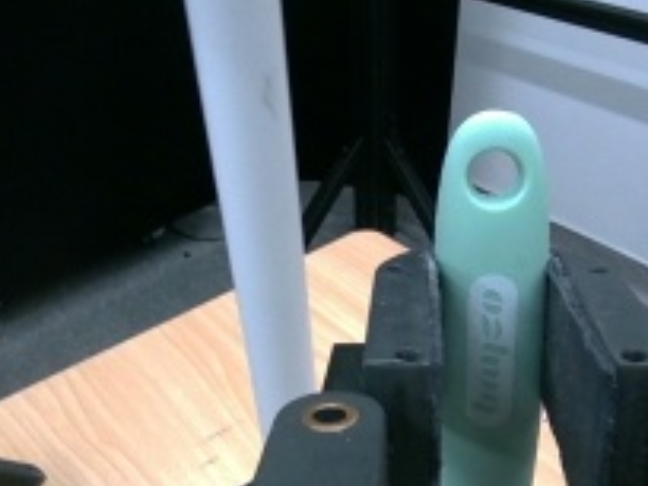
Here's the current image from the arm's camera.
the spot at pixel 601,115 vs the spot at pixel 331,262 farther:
the spot at pixel 601,115
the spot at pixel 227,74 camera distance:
14.7 cm
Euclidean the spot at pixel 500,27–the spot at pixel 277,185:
155.0 cm
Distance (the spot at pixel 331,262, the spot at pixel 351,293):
5.8 cm
